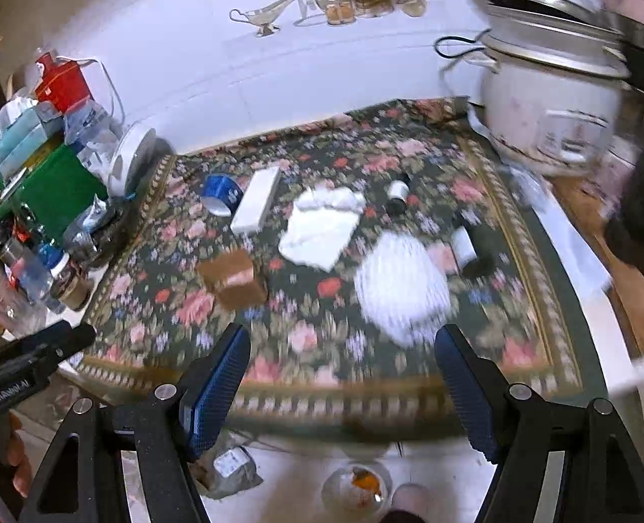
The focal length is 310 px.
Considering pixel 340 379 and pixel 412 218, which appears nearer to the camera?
pixel 340 379

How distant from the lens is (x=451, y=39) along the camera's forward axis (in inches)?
17.14

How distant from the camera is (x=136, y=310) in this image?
1.386ft

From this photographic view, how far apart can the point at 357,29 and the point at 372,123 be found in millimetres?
202

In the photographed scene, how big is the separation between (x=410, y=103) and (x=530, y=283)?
42.1 cm

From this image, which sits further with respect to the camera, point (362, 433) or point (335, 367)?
point (335, 367)

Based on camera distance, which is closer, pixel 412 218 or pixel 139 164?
pixel 412 218

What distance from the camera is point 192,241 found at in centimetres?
49.5

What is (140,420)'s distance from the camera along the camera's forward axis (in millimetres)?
62

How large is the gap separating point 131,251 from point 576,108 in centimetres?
78.6

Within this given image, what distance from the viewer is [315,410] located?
0.890ft

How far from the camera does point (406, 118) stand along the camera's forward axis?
0.566m

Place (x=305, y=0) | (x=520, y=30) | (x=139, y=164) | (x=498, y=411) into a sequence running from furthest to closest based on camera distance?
(x=139, y=164) → (x=305, y=0) → (x=520, y=30) → (x=498, y=411)

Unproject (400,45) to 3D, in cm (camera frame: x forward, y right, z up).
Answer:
(46.5, 14.3, 40.8)

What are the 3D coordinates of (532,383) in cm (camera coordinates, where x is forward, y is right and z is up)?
(22.4, 19.5, -11.8)

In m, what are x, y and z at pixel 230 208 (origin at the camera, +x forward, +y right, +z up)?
(0.502, -0.156, 0.088)

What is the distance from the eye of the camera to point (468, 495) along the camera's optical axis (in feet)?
0.615

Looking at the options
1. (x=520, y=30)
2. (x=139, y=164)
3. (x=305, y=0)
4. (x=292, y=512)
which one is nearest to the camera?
(x=292, y=512)

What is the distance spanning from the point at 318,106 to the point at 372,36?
7.42 inches

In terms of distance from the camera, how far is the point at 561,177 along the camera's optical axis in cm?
35.4

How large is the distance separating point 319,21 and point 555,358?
24.93 inches

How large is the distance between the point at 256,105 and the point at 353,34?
256mm

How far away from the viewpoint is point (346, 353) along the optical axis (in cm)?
30.3
